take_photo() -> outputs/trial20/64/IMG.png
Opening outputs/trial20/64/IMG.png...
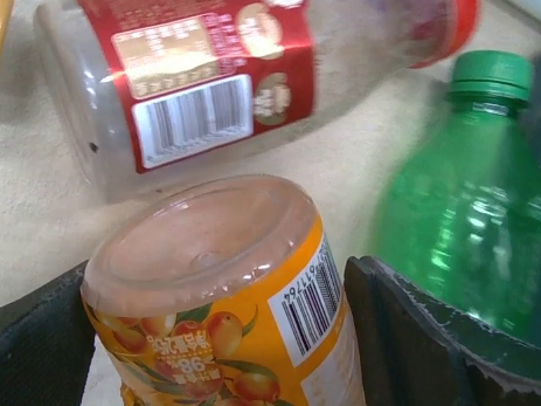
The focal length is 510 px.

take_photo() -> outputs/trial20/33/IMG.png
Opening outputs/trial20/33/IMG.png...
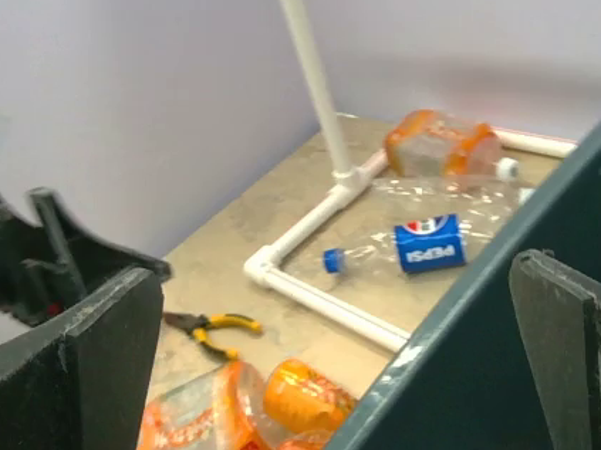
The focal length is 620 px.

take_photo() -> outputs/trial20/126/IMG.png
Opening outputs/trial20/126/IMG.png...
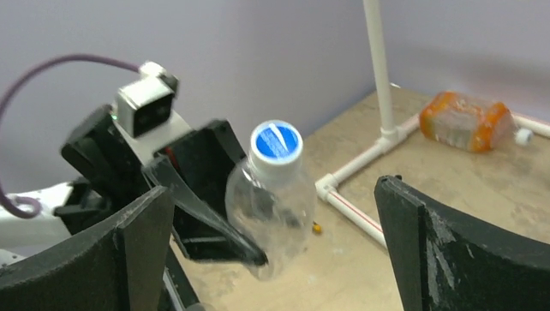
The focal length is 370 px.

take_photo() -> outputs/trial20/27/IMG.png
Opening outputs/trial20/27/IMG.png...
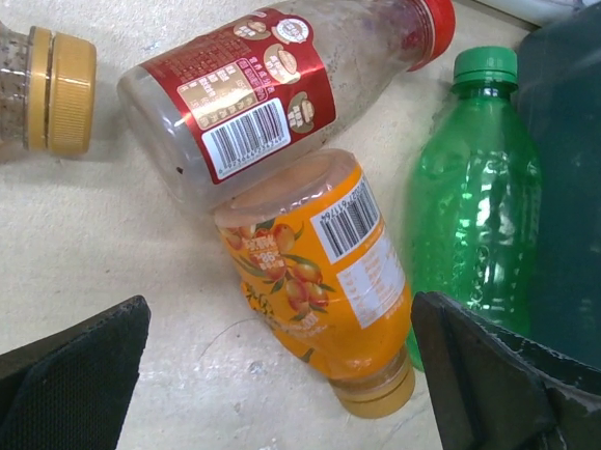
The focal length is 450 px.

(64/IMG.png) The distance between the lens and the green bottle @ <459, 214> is 0.190 m.
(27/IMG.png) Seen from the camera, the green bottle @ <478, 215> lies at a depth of 0.204 m.
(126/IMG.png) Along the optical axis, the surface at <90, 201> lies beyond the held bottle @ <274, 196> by 0.129 m.
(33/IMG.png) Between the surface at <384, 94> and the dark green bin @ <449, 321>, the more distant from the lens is the surface at <384, 94>.
